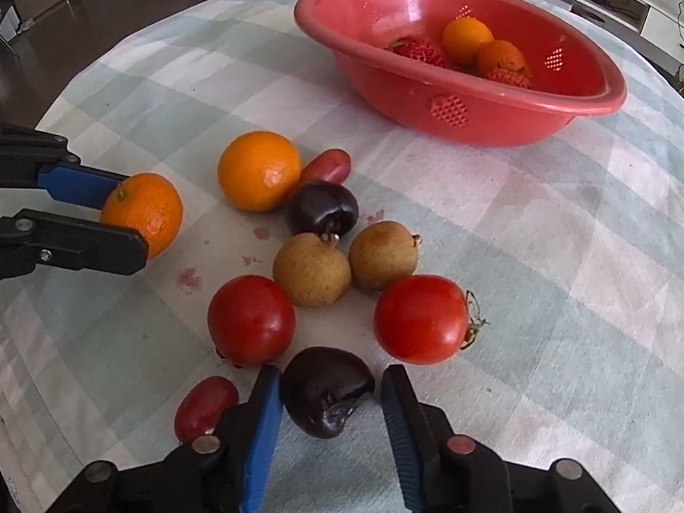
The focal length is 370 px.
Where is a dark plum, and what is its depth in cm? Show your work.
Position in the image: (324, 385)
Endpoints: (295, 423), (349, 353)
Size in the image = sqrt((349 - 295)^2 + (423 - 353)^2) = 88 px
Real size ≈ 2.8 cm
Distance from the camera = focal length * real size / size in the image = 370 * 2.8 / 88 = 11.8 cm
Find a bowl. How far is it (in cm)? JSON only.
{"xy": [357, 15], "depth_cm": 20.5}
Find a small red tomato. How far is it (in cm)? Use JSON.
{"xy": [200, 409], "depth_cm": 11.2}
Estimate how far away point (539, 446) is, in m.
0.111
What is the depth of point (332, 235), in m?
0.136
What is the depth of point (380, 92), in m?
0.159
